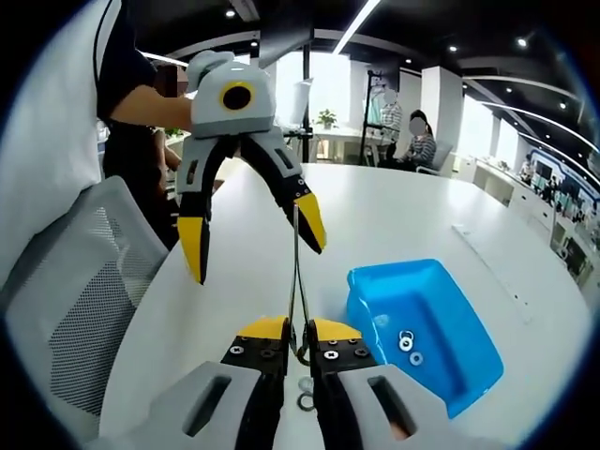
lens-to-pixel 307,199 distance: 16.4 cm
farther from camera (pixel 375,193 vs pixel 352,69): pixel 352,69
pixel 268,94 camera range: 13.6 cm
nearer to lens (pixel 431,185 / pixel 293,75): pixel 431,185
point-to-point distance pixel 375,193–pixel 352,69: 436.0 cm
